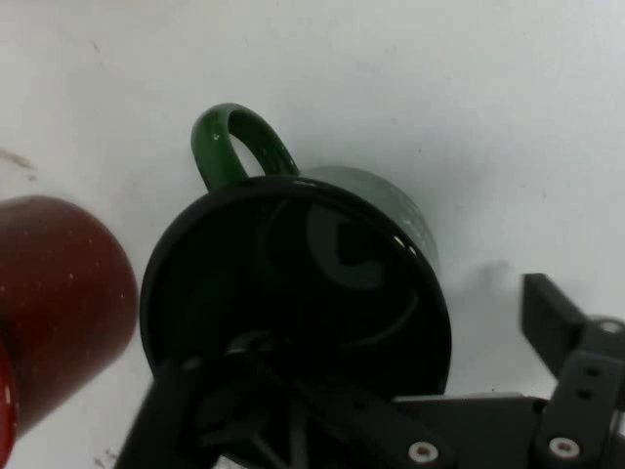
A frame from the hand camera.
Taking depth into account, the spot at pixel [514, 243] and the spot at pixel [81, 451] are 22 cm apart.
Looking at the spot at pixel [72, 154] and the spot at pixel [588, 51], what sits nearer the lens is the spot at pixel [588, 51].
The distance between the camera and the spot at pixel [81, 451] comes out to 29 cm.
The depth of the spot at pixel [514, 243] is 22 cm.
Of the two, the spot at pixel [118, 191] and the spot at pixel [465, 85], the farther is the spot at pixel [118, 191].
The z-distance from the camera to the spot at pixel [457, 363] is 24 cm.
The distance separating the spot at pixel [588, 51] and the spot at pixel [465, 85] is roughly 4 cm.
